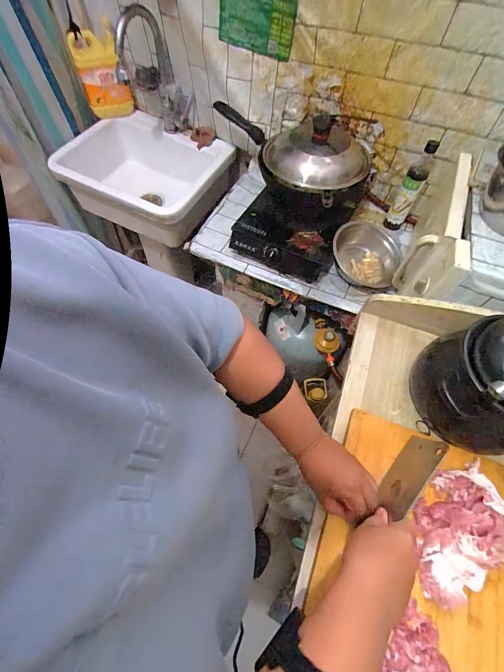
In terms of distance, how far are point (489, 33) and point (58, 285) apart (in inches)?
38.05

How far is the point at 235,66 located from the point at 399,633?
4.088ft

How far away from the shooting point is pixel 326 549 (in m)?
0.439

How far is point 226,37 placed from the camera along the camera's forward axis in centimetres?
80.5

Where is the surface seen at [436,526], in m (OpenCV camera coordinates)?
(0.265, 0.273, 0.441)

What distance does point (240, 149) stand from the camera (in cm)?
104.9

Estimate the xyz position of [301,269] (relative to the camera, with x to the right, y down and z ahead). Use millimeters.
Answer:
(142, -190, 883)

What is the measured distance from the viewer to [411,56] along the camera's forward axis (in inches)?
28.99

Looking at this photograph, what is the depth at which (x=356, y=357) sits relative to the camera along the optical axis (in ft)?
1.981

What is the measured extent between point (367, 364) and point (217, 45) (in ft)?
3.063

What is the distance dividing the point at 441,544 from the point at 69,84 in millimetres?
1483

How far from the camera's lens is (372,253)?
35.47 inches

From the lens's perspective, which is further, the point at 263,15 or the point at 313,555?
the point at 263,15

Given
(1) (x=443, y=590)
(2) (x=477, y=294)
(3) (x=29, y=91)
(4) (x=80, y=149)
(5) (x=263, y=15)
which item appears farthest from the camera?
(4) (x=80, y=149)

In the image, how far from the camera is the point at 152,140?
1.116m

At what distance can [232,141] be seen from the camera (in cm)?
102.5

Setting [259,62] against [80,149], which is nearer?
[259,62]

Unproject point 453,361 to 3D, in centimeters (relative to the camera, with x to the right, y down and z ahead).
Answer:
(31.9, 4.0, 48.7)

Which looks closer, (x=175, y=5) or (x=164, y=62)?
(x=175, y=5)

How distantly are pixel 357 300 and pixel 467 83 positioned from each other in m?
0.550

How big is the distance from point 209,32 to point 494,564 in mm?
1267

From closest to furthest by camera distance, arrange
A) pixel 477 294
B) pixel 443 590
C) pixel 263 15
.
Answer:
pixel 443 590
pixel 477 294
pixel 263 15

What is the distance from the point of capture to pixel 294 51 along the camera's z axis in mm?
782
